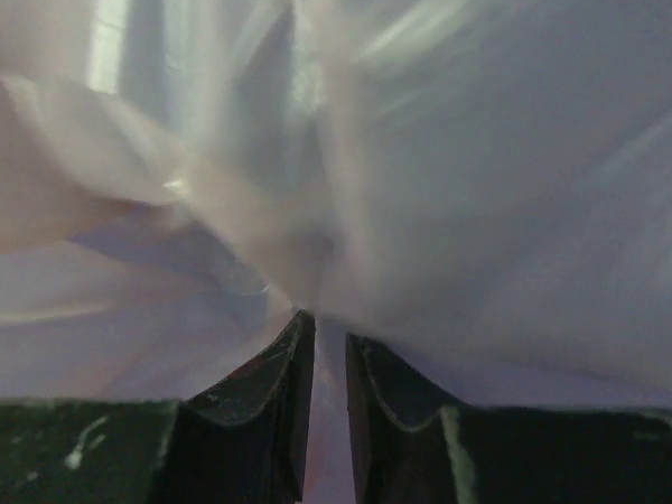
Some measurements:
Operator: Any idea how far the point at (213, 476) is from the point at (55, 450)? (in inches)
Robot: 0.6 in
Operator: how far away is the point at (525, 448) from the camera in this shot
(in inches)
Robot: 1.2 in
Operator: please estimate depth for the point at (654, 421)
(in inches)
Robot: 1.3 in
Operator: what depth is the point at (444, 497) at
(in inches)
Robot: 1.3 in
Operator: Distance of the point at (213, 476) from the lens? (in inches)
Robot: 1.6 in
